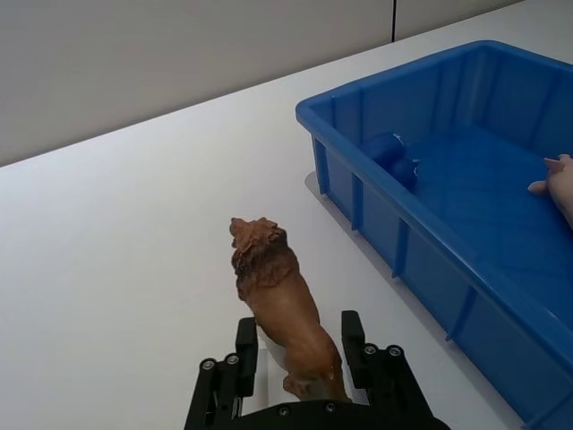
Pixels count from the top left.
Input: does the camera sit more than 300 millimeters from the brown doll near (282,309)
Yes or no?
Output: no
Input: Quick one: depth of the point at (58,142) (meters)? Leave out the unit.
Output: 0.398
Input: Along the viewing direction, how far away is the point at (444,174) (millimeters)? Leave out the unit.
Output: 271
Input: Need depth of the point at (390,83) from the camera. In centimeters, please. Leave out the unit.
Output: 25.8
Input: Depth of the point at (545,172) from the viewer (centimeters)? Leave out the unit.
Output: 25.9
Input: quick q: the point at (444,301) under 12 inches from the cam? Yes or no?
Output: yes
